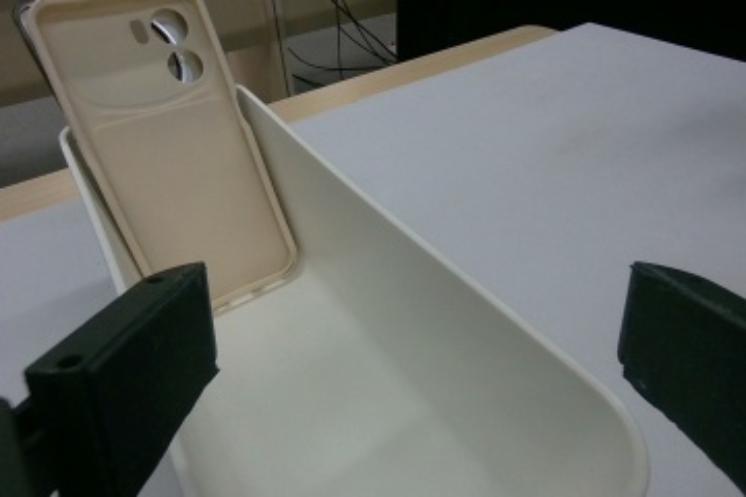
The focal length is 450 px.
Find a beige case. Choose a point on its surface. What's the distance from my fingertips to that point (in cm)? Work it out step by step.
Where the fingertips would meet: pixel (421, 274), depth: about 11.2 cm
Beige case: pixel (129, 54), depth: about 22.8 cm
Ahead = object depth - fingertip depth = 22.8 - 11.2 = 11.6 cm
Right of the fingertips: about -13.8 cm
Down from the fingertips: about -10.6 cm
Straight-line distance = sqrt(ahead^2 + right^2 + down^2) = sqrt(11.6^2 + (-13.8)^2 + (-10.6)^2) = 20.9 cm
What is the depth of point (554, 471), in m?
0.14
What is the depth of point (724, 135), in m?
0.39
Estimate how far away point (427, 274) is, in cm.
16.2
